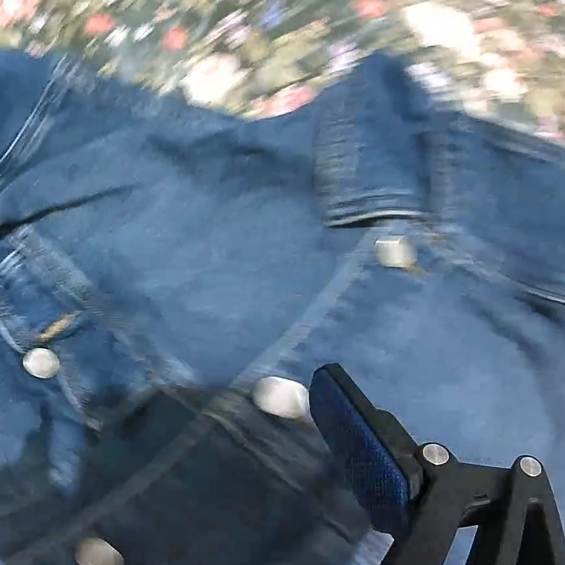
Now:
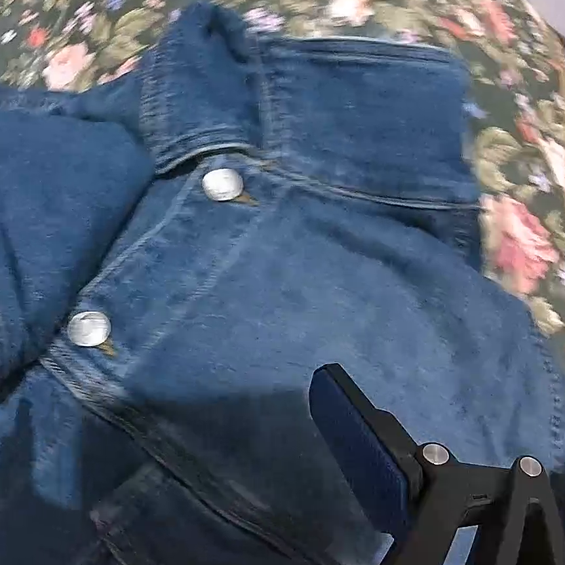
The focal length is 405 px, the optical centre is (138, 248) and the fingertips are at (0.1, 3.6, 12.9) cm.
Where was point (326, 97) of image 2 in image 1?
[495, 182]
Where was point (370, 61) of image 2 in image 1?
[535, 156]
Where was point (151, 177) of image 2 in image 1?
[319, 228]
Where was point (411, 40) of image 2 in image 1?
[555, 129]
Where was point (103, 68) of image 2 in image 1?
[257, 90]
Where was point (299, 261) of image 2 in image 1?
[458, 339]
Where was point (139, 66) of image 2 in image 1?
[318, 103]
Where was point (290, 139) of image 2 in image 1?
[460, 217]
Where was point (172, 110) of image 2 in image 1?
[357, 164]
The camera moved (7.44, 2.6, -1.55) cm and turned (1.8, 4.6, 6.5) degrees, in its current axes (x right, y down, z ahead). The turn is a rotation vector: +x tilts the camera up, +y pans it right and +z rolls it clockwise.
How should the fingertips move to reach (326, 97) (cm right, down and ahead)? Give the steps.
Same point in image 1: (495, 182)
Lens distortion: too large to triangulate
Depth by eye ≈ 17.7 cm
Right of the camera ≈ 9.4 cm
Down from the camera ≈ -7.6 cm
From the fingertips = (right, down, depth) − fingertips = (9.4, -7.6, 17.7) − (0.1, 3.6, 12.9) = (9.3, -11.2, 4.8) cm
Would the fingertips close on that exact spot? no
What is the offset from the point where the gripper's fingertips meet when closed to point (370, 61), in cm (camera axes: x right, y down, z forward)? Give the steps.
Same point in image 1: (535, 156)
Lens distortion: too large to triangulate
Depth by eye ≈ 15.9 cm
Right of the camera ≈ 11.3 cm
Down from the camera ≈ -9.2 cm
From the fingertips = (right, down, depth) − fingertips = (11.3, -9.2, 15.9) − (0.1, 3.6, 12.9) = (11.2, -12.8, 3.0) cm
Would the fingertips close on that exact spot? no
